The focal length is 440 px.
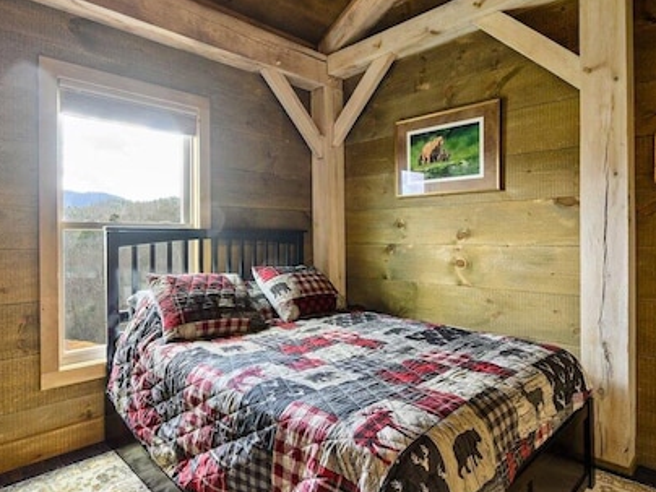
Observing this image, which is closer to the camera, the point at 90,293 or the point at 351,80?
the point at 90,293

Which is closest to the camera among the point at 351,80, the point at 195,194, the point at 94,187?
the point at 94,187

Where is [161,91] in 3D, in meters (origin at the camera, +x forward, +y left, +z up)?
(2.63, 1.03, 0.96)

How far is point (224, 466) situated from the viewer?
4.73 feet

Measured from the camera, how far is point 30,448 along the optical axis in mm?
2181

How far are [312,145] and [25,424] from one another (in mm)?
2537

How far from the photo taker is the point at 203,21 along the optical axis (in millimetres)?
2582

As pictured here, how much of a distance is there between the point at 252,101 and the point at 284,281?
1374 mm

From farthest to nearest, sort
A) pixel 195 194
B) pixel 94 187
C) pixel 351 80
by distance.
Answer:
pixel 351 80
pixel 195 194
pixel 94 187

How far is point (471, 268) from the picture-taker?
2.83m

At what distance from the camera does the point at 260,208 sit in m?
3.24

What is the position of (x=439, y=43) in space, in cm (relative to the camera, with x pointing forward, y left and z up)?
(289, -72, 134)

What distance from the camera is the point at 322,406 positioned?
133 cm

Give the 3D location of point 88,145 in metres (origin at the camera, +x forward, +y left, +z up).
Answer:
(2.41, 1.36, 0.57)

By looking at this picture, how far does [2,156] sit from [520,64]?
2806 mm

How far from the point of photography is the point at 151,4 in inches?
92.4

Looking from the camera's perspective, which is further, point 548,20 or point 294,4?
point 294,4

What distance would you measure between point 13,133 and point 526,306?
2.88 meters

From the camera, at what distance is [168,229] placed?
2.67 metres

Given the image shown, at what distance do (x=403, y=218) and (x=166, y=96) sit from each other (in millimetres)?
1778

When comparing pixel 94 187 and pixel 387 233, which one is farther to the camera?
pixel 387 233

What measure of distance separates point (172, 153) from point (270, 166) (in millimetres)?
762

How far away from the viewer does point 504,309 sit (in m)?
2.70
